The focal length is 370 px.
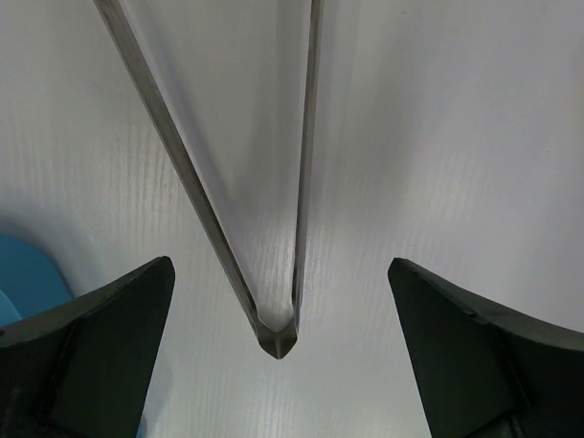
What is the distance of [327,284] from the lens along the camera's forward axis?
21.4cm

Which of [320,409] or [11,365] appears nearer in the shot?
[11,365]

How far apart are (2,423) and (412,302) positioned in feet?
0.369

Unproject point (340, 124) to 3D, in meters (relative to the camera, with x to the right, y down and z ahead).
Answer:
(0.024, -0.047, 0.187)

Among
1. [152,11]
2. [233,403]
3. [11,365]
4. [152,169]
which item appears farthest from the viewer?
[233,403]

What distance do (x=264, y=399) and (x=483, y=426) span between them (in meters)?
0.181

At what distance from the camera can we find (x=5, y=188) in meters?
0.193

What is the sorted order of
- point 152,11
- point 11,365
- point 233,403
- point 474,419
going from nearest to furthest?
point 11,365 < point 474,419 < point 152,11 < point 233,403

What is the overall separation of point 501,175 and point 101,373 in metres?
0.201

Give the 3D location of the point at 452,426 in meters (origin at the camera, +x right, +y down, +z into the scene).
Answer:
(0.042, 0.055, 0.098)

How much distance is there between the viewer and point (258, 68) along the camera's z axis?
0.179 metres

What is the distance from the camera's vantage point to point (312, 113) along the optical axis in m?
0.185

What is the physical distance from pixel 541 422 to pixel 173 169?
0.577 feet

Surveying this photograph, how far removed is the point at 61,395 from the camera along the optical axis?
0.075 meters

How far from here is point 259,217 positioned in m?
0.201

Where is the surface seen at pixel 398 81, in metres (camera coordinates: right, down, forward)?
(0.052, -0.067, 0.182)

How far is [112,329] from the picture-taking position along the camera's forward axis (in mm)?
97

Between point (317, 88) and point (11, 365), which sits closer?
point (11, 365)

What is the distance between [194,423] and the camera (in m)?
0.243

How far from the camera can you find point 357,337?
0.226 metres

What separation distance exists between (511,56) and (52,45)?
219mm

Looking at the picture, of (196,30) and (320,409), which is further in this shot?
(320,409)

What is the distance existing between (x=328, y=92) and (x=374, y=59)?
0.026 m
